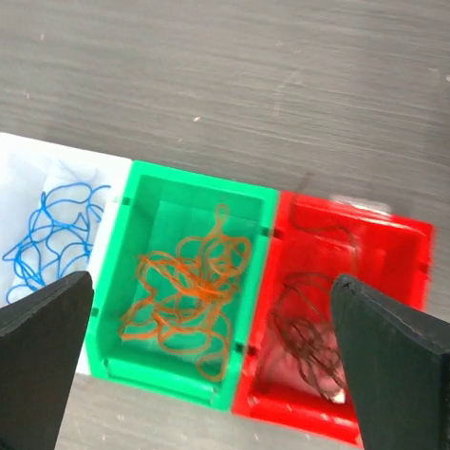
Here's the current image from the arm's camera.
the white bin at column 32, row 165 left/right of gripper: Left.
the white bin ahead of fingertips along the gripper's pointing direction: 21.2 centimetres.
